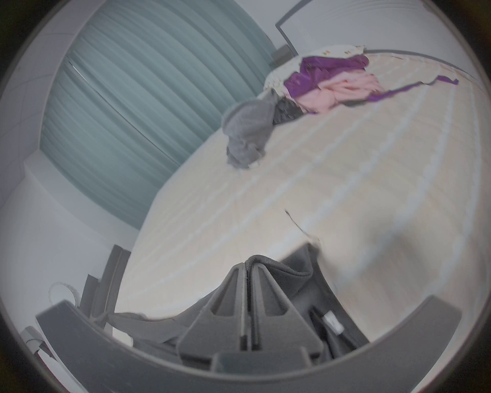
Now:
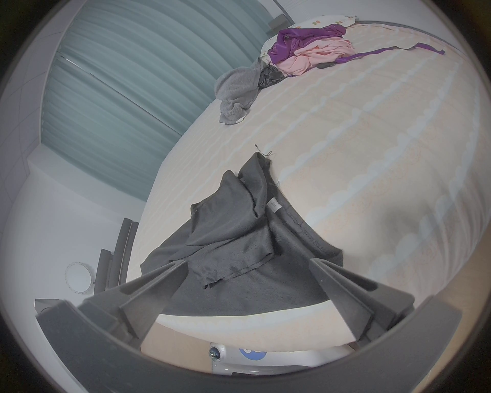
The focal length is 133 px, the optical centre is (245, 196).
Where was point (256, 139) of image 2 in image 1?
[286, 202]
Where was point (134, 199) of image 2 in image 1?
[126, 226]
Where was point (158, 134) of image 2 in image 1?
[155, 162]
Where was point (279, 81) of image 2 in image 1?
[298, 118]
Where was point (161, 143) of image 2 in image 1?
[157, 172]
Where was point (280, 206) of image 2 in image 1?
[341, 326]
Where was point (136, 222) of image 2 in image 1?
[127, 252]
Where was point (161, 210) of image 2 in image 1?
[153, 260]
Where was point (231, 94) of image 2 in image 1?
[243, 131]
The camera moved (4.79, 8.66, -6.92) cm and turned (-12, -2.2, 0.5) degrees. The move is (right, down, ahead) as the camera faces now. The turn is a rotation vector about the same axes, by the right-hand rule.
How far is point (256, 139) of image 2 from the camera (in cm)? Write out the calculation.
Same point in image 1: (286, 202)
Lens distortion: small
Without the rotation = (286, 202) rotated by (12, 2.2, -0.5) degrees = (292, 173)
Disparity in x = 292 − 256 = 36 px
Pixels from centre = 292 − 245 = 47 px
Depth = (focal length × move right − pixels from centre × move ahead) / disparity = (133 × 4.79 − 47 × (-6.92)) / 36 = (637.07 − (-325.24)) / 36 = 962.31 / 36 = 26.7 cm
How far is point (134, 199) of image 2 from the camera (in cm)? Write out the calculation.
Same point in image 1: (126, 226)
Lens distortion: too large to triangulate
Depth by eye ≈ 206.1 cm
